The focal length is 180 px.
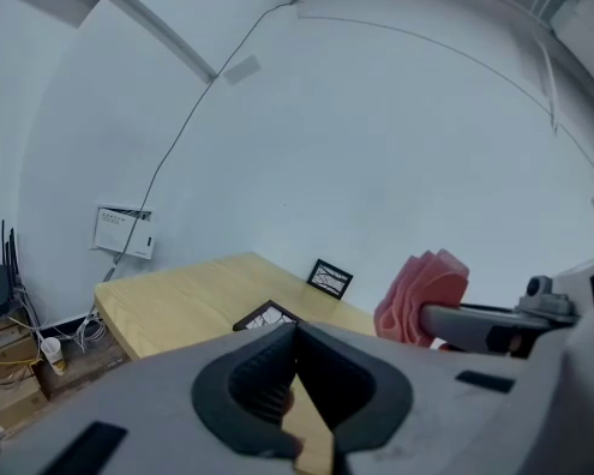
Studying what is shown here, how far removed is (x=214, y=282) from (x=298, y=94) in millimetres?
856

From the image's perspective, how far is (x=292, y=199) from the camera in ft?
2.397

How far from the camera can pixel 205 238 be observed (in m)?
0.844

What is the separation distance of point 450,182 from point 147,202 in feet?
4.506

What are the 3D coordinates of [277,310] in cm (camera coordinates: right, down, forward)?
(-4.7, 18.1, 43.1)

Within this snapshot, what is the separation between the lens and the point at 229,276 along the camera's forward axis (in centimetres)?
49.7

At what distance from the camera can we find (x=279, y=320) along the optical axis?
0.394 meters

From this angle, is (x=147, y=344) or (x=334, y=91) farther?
(x=334, y=91)

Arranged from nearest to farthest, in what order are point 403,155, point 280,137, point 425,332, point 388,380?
point 388,380 < point 425,332 < point 403,155 < point 280,137

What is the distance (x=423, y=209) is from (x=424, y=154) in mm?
221

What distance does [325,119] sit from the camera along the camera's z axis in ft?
2.227

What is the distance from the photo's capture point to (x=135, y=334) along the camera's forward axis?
193 mm

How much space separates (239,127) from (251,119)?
0.073 meters

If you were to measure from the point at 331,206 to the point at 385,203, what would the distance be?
207 millimetres

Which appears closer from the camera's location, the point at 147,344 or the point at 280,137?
the point at 147,344

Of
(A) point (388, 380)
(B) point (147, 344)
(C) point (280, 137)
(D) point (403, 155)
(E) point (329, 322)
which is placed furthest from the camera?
(C) point (280, 137)

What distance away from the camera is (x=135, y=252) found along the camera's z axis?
26.91 inches

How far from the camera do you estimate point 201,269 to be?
459 millimetres

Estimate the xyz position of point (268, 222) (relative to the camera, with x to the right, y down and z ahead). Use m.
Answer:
(-0.123, -0.064, 0.760)

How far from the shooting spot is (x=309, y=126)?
2.291 feet

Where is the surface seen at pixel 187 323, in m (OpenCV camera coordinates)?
(-0.190, 0.153, 0.272)

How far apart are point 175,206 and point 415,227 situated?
1162 mm

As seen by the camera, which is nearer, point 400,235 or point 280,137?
point 400,235
